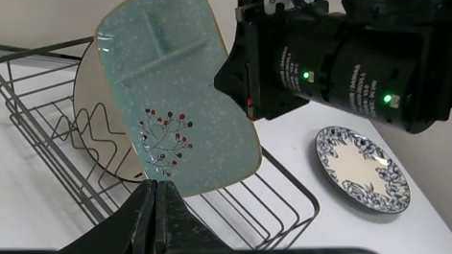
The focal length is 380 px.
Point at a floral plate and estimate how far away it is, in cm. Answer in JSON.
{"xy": [354, 163], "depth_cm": 77.5}
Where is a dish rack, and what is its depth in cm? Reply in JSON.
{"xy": [262, 212], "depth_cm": 59.9}
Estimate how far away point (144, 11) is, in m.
0.386
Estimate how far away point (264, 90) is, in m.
0.287
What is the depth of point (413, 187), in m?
0.810
